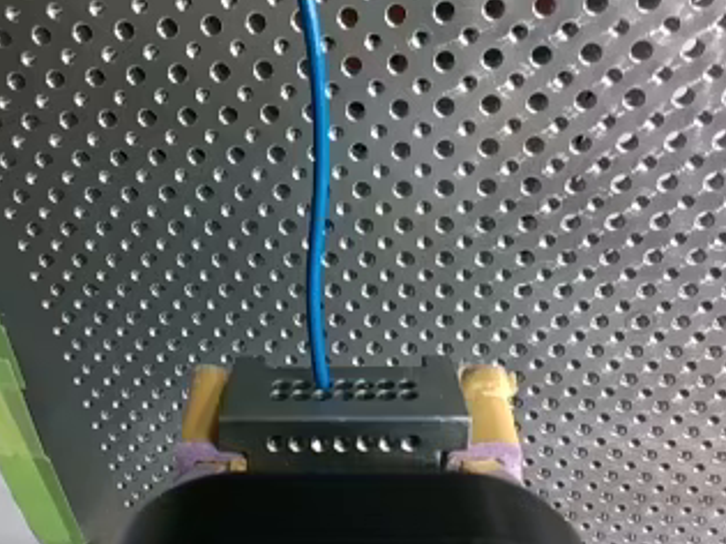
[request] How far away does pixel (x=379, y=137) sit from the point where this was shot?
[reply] 32.6 cm.
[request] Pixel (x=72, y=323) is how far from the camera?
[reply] 40.9 cm.
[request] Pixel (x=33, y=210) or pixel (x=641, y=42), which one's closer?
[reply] Pixel (x=641, y=42).
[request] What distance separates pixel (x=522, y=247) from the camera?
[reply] 35.1 cm.
